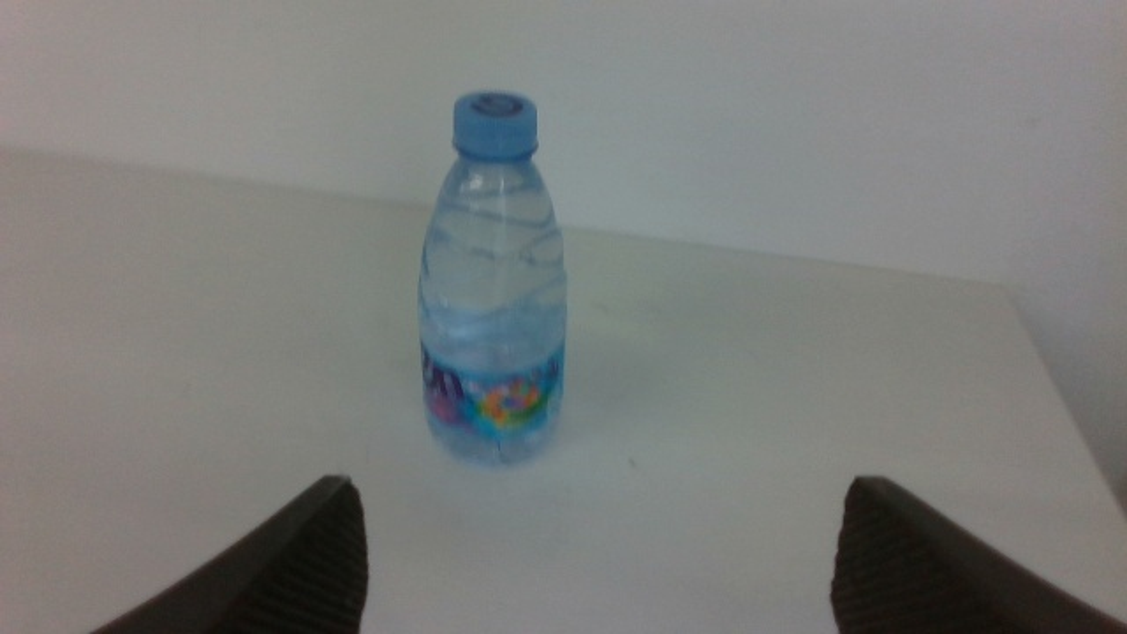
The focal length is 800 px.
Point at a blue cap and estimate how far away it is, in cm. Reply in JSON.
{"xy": [495, 115], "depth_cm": 30.1}
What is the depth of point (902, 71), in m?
0.492
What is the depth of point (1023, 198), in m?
0.526
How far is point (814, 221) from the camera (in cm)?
55.8
